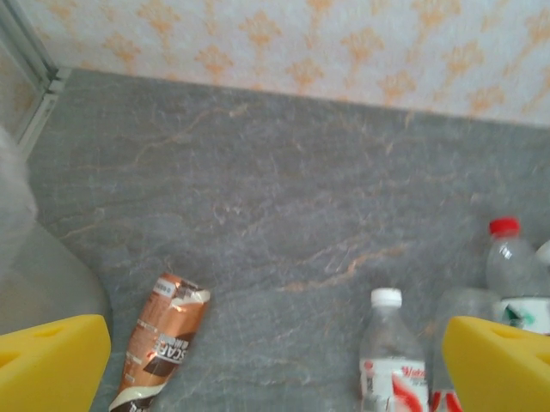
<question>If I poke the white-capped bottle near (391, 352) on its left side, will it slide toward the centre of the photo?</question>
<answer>no</answer>
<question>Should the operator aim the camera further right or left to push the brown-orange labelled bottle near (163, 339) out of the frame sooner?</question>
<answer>right</answer>
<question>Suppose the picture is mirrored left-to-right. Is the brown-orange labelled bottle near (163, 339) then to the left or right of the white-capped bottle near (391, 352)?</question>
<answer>right</answer>
